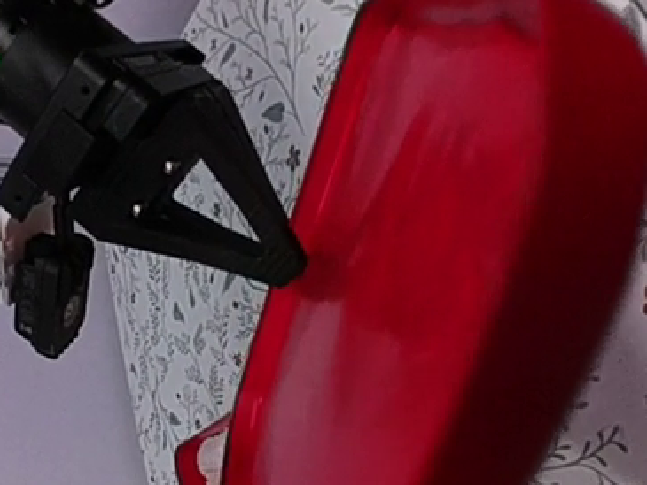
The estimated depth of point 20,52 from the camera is 7 in.
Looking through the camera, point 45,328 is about 10 in away.
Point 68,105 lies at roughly 7 in from the camera.
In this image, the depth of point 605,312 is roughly 2 in.
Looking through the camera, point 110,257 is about 32 in away.
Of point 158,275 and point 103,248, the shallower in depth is point 158,275.
